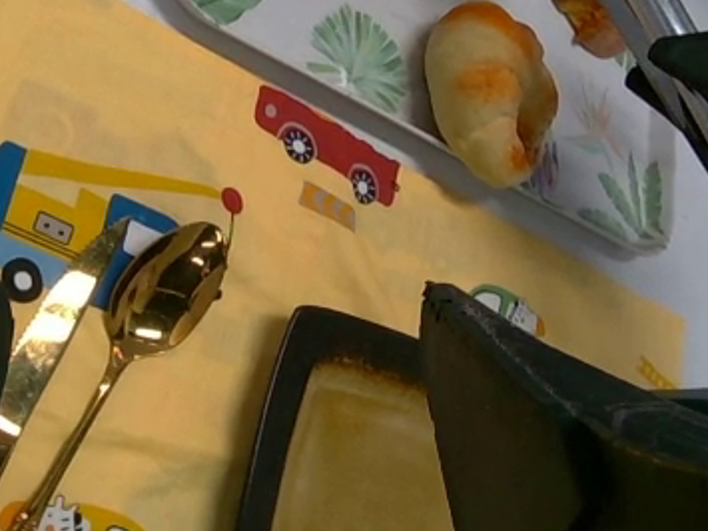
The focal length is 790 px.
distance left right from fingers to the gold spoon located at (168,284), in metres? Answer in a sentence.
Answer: Measured left/right from the fingertips, the gold spoon located at (168,284) sits 0.025m left.
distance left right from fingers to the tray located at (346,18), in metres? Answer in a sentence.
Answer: Measured left/right from the fingertips, the tray located at (346,18) sits 0.063m right.
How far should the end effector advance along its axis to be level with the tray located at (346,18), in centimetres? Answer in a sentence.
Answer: Projected onto the approach axis, the distance from the fingertips to the tray located at (346,18) comes to 28.0cm.
